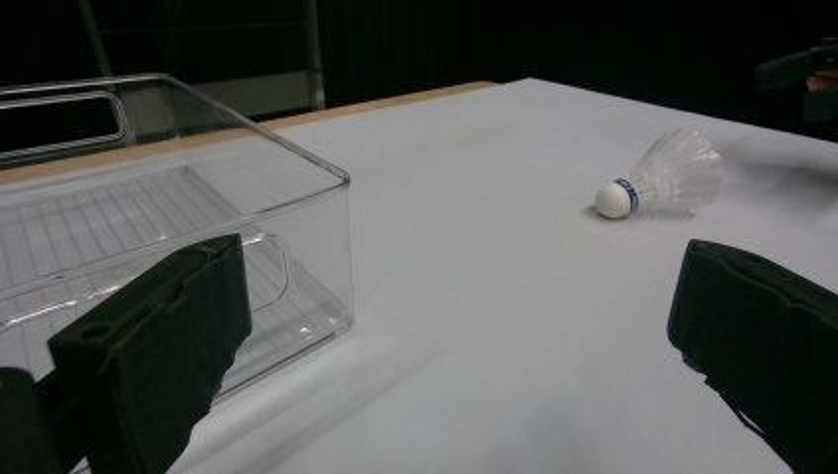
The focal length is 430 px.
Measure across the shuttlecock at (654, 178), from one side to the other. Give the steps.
True span ≈ 5.5 cm
Opposite edges: (639, 160), (683, 214)
Span in pixels = √((683 − 639)² + (214 − 160)²) = 70 px
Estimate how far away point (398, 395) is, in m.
0.178
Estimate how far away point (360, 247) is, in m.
0.272
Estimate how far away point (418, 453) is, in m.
0.157
